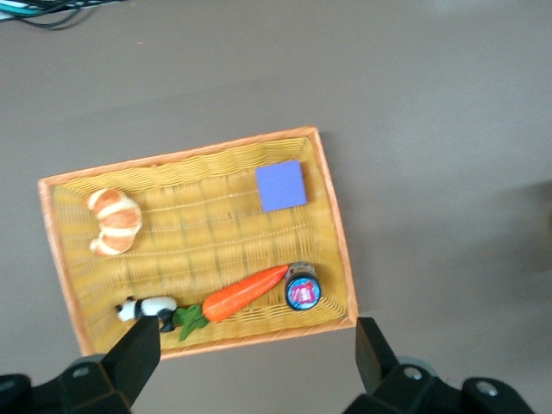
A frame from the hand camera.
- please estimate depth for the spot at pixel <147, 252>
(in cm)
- 51.8 centimeters
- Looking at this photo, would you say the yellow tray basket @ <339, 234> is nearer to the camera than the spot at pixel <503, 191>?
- Yes
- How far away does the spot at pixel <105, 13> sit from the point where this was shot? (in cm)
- 50.8 centimeters
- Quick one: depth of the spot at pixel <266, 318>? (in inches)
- 19.8 inches
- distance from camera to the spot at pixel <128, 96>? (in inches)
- 20.2 inches
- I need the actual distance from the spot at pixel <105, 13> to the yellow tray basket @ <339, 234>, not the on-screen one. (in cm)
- 48.5 centimeters
